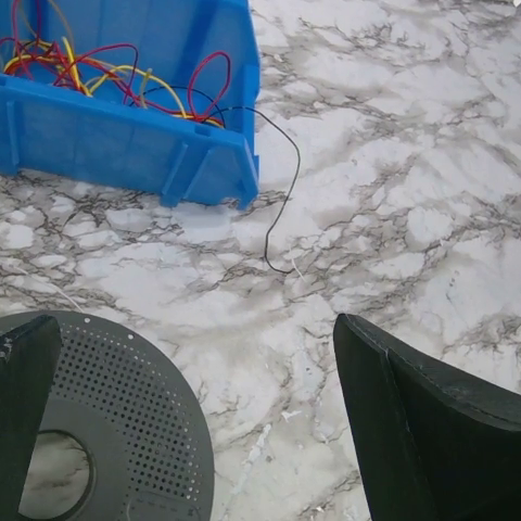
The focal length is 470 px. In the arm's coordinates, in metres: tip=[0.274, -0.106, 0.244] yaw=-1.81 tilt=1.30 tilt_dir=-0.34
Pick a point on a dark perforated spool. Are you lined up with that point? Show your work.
Dark perforated spool: at (123, 404)
Where the gripper would land, going straight down: (122, 398)
Gap right in the image ≈ 0.001 m
Gap up in the image ≈ -0.004 m
Image right, in the arm's axes = (cos(yaw), sin(yaw)) = (cos(-1.81), sin(-1.81)) = (-0.237, -0.972)
Image up, in the arm's axes = (-sin(yaw), cos(yaw)) = (0.972, -0.237)
Move = gap right * image right + gap up * image up = 0.001 * (-0.237, -0.972) + (-0.004) * (0.972, -0.237) = (-0.004, 0.000) m
Goal = tip + move = (0.274, -0.106) + (-0.004, 0.000) = (0.270, -0.106) m
Distance to move = sqrt((-0.004)^2 + 0.000^2) = 0.004 m
Lined up (within 0.02 m)? 0.004 < 0.02, so yes
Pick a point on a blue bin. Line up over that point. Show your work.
Blue bin: at (93, 140)
Where the gripper would land, going straight down: (122, 398)
Gap right in the image ≈ -0.036 m
Gap up in the image ≈ 0.182 m
Image right, in the arm's axes = (cos(yaw), sin(yaw)) = (cos(-1.81), sin(-1.81)) = (-0.237, -0.972)
Image up, in the arm's axes = (-sin(yaw), cos(yaw)) = (0.972, -0.237)
Move = gap right * image right + gap up * image up = -0.036 * (-0.237, -0.972) + 0.182 * (0.972, -0.237) = (0.185, -0.008) m
Goal = tip + move = (0.274, -0.106) + (0.185, -0.008) = (0.459, -0.114) m
Distance to move = sqrt(0.185^2 + (-0.008)^2) = 0.185 m
Already lined up (within 0.02 m)? 0.185 >= 0.02, so no
